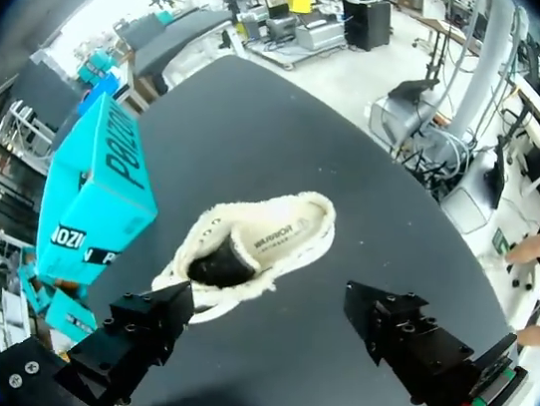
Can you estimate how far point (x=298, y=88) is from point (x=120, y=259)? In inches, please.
~20.0 in
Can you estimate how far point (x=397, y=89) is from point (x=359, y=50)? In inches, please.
~50.4 in
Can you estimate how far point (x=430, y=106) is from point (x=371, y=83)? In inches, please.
~27.1 in
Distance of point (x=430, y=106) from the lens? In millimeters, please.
It's roughly 772 mm from the lens.
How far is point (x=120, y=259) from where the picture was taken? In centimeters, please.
That's 33.7 cm.
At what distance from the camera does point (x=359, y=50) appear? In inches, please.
It's 60.0 in away.
